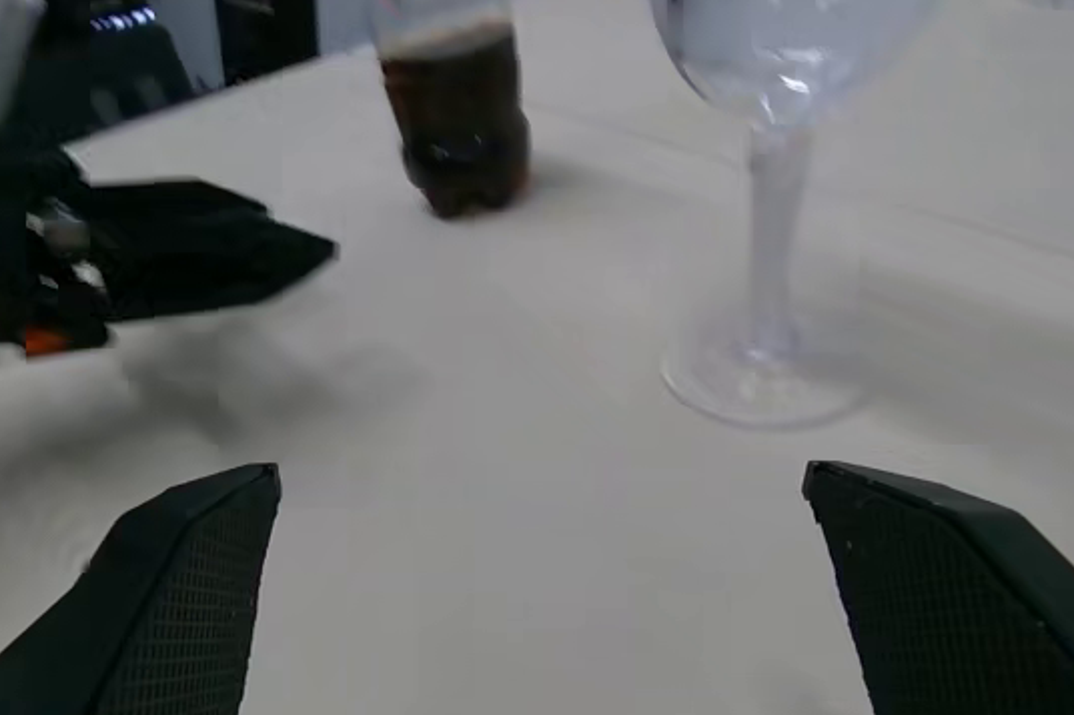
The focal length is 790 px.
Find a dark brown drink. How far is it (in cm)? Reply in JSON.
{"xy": [455, 83], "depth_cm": 33.9}
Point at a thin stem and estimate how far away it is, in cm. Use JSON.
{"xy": [780, 151], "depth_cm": 19.9}
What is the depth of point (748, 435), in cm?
23.6
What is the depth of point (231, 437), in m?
0.28
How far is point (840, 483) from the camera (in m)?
0.10
